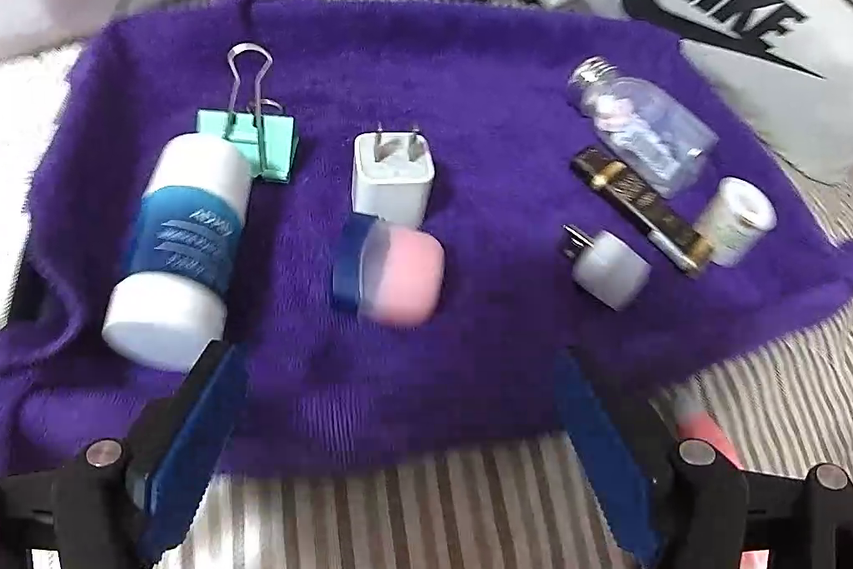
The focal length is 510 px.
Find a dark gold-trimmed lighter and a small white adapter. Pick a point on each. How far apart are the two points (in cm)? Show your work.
Dark gold-trimmed lighter: at (645, 205), depth ≈ 21.2 cm
Small white adapter: at (608, 267), depth ≈ 17.5 cm
Offset in the image plane ≈ 4.2 cm
Depth offset = 21.2 − 17.5 = 3.7 cm
Distance = √(offset in the image plane² + depth offset²) = √(4.2² + 3.7²) = 5.6 cm
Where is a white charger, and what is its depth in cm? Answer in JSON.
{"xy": [389, 176], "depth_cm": 17.9}
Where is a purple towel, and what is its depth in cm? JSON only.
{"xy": [475, 105], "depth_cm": 25.7}
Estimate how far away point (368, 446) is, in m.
0.13
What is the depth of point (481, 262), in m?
0.19
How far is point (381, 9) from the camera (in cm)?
25.5
